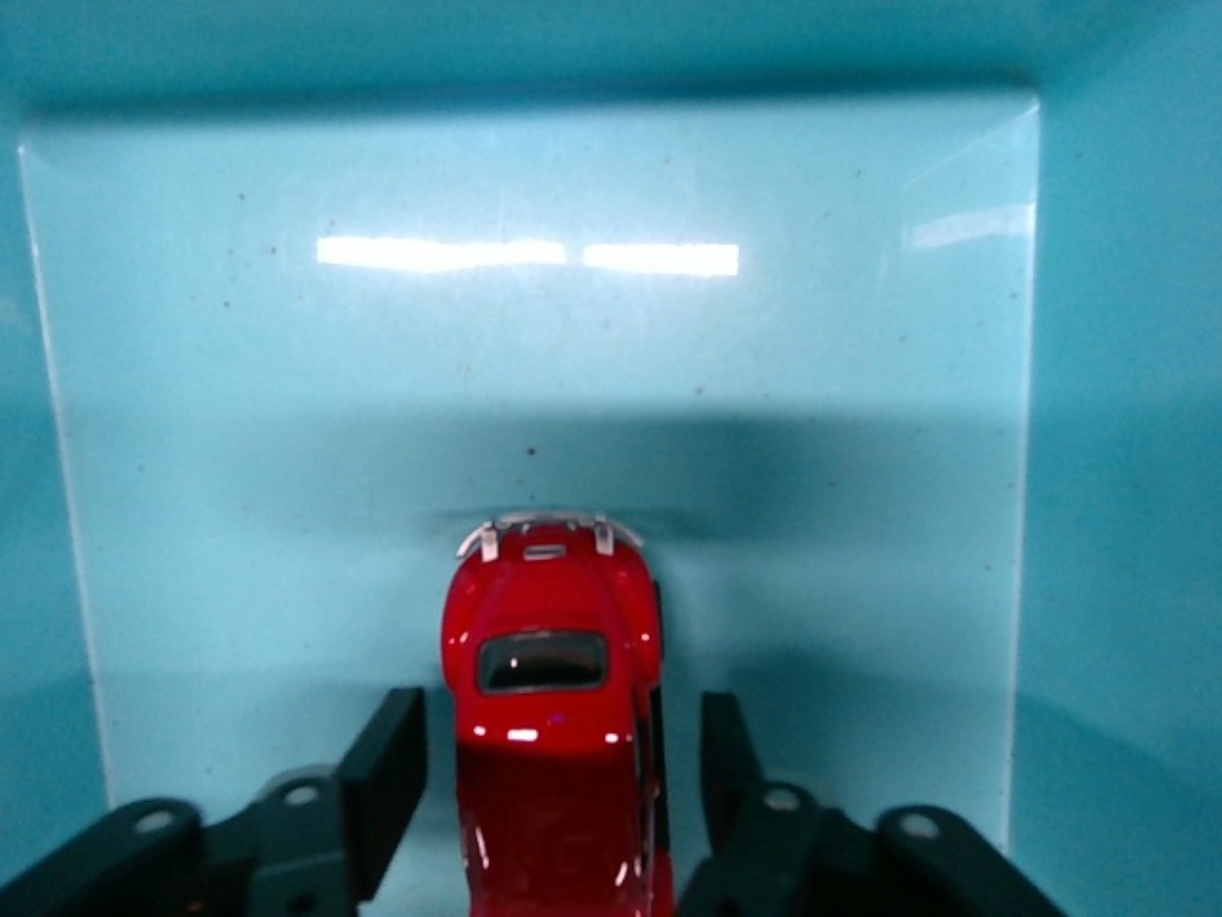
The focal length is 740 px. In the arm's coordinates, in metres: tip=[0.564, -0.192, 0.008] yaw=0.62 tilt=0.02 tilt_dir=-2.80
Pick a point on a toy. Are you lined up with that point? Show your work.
Toy: at (554, 621)
Where the gripper would land: (567, 730)
Gap right in the picture: about 0.000 m
Gap up in the picture: about 0.033 m
Picture right, in the arm's axes = (cos(yaw), sin(yaw)) = (cos(0.62), sin(0.62)) = (0.814, 0.581)
Picture up, in the arm's axes = (-sin(yaw), cos(yaw)) = (-0.581, 0.814)
Move = gap right * picture right + gap up * picture up = 0.000 * (0.814, 0.581) + 0.033 * (-0.581, 0.814) = (-0.019, 0.027) m
Target = tip + move = (0.564, -0.192) + (-0.019, 0.027) = (0.545, -0.165) m
Distance to move = sqrt((-0.019)^2 + 0.027^2) = 0.033 m
Lined up (within 0.02 m)? 0.033 >= 0.02, so no
